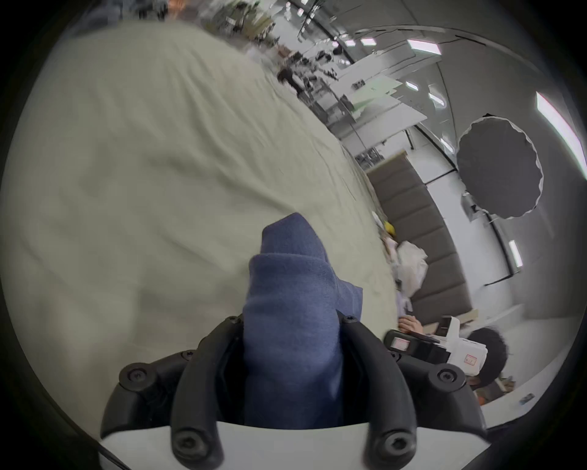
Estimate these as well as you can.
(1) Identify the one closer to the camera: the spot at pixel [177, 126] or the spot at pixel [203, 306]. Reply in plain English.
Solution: Between the spot at pixel [177, 126] and the spot at pixel [203, 306], the one more in the foreground is the spot at pixel [203, 306].
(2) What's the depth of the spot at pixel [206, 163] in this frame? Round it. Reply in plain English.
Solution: The estimated depth of the spot at pixel [206, 163] from the camera is 17 centimetres.
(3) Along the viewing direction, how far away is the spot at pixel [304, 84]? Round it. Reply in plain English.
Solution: The z-distance from the camera to the spot at pixel [304, 84] is 279 centimetres.
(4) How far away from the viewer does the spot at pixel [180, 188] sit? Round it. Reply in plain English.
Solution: The spot at pixel [180, 188] sits 14 centimetres from the camera.
